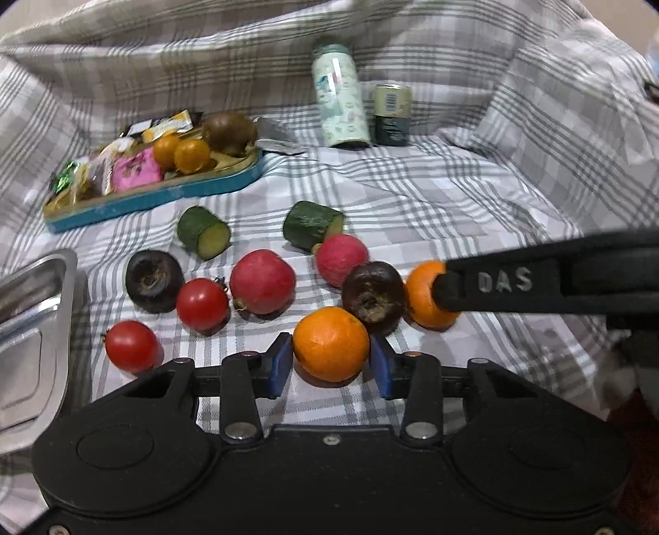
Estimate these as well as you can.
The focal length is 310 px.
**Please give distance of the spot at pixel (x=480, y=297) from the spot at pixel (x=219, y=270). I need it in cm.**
17.8

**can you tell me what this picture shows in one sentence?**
a black robot gripper is reaching over a checked cloth with fruit and vegetables on it, along with a tray of snacks, a metal tray and two cans.

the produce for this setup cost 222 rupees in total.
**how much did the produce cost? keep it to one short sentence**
it cost 222 rupees.

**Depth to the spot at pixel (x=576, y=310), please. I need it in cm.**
6.2

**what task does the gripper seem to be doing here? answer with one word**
grasping

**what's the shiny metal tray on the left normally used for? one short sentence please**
it's normally used for holding or serving food.

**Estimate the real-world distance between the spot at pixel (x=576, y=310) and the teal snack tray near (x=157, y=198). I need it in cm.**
33.8

